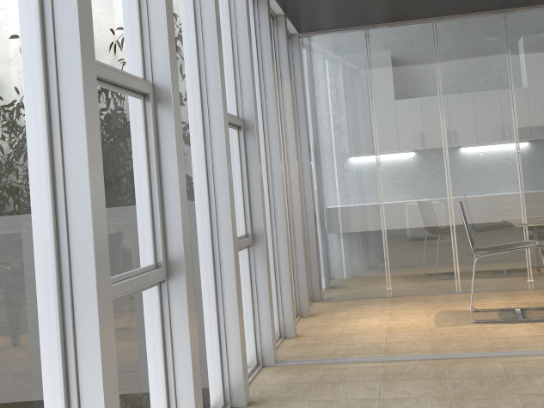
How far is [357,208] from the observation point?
760 centimetres

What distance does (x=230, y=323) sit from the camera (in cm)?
409

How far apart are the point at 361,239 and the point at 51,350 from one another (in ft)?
18.4

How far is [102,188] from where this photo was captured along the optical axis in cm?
236

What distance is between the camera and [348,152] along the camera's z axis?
7.60 m

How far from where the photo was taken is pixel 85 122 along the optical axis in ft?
7.43

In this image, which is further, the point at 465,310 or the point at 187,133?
the point at 465,310

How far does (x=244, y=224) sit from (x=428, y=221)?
3.09 meters

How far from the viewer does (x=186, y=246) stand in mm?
3207

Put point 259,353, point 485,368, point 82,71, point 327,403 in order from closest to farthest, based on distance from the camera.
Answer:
point 82,71
point 327,403
point 485,368
point 259,353

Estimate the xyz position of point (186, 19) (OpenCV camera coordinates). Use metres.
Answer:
(-0.44, -0.96, 3.91)

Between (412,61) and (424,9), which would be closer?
(424,9)

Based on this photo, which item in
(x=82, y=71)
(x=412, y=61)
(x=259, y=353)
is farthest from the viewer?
(x=412, y=61)

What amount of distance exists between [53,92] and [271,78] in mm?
3703

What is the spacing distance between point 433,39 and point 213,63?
157 inches

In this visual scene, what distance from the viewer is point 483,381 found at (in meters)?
4.21

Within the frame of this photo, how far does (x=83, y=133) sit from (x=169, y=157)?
0.92 meters

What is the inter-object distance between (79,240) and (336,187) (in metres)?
5.51

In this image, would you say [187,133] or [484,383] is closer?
[187,133]

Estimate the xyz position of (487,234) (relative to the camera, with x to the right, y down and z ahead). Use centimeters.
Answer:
(208, 29, 741)

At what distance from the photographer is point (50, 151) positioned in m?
2.27

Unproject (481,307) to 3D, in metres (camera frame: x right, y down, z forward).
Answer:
(1.78, 0.88, 6.55)

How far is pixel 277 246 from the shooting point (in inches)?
232
